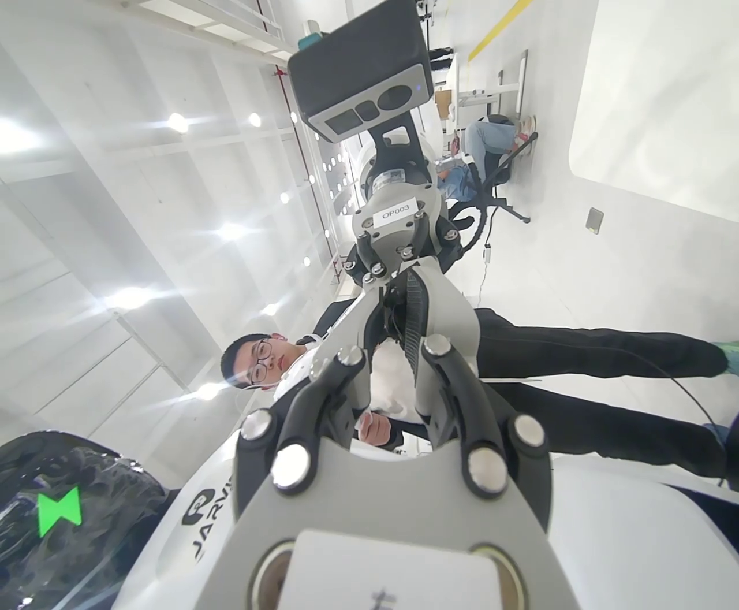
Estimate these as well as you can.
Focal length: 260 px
the point at x=351, y=363 camera distance (feet):
0.3
the point at x=89, y=95 camera distance (feet):
11.5
the point at x=508, y=107 camera distance (feet):
8.6
the point at x=437, y=25 camera distance (feet):
18.4
the point at x=176, y=461 camera distance (feet):
13.9
the point at x=572, y=70 camera distance (feet):
5.3
